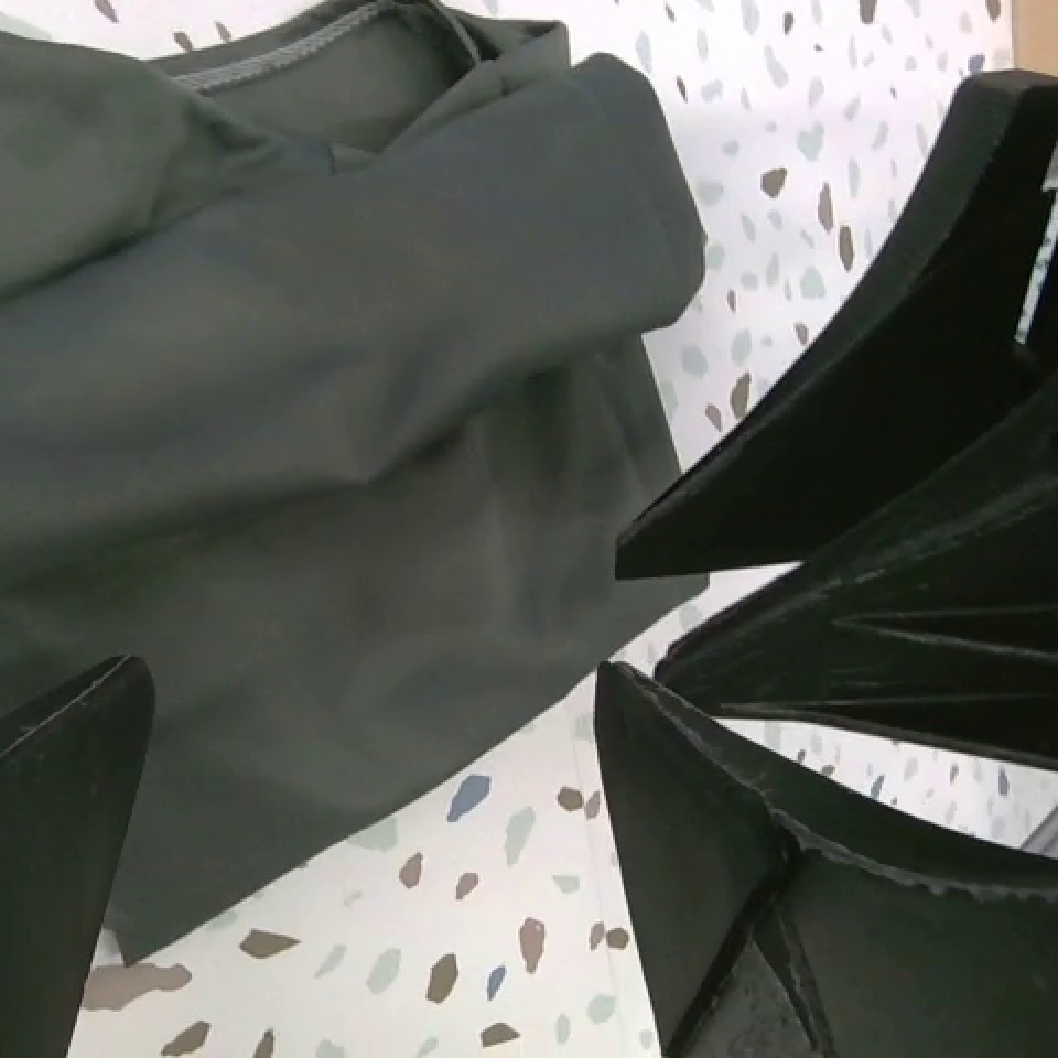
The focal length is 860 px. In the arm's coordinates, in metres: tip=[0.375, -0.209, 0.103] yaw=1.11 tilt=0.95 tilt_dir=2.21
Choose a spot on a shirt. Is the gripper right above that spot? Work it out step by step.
Shirt: at (272, 419)
Going straight down, the gripper lands at: (208, 625)
Offset right in the image ≈ 0.002 m
Offset up in the image ≈ 0.048 m
Image right, in the arm's axes = (cos(yaw), sin(yaw)) = (cos(1.11), sin(1.11)) = (0.445, 0.896)
Image up, in the arm's axes = (-sin(yaw), cos(yaw)) = (-0.896, 0.445)
Move = offset right × image right + offset up × image up = 0.002 × (0.445, 0.896) + 0.048 × (-0.896, 0.445) = (-0.042, 0.023) m
Target = tip + move = (0.375, -0.209) + (-0.042, 0.023) = (0.333, -0.186) m
Distance to move = √((-0.042)² + 0.023²) = 0.048 m
Lined up (within 0.02 m)? 0.048 ≥ 0.02, so no
